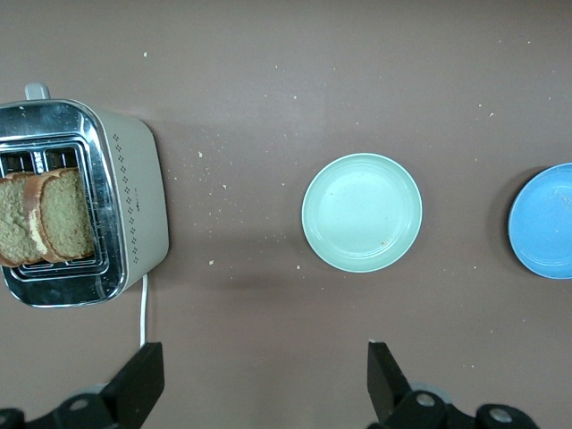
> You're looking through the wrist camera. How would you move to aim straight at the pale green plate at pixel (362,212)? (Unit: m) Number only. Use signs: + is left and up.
(-0.134, 0.035)
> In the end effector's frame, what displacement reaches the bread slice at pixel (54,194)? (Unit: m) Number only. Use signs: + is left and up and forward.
(0.249, 0.070, 0.221)
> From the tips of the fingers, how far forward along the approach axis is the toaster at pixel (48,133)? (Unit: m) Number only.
0.238
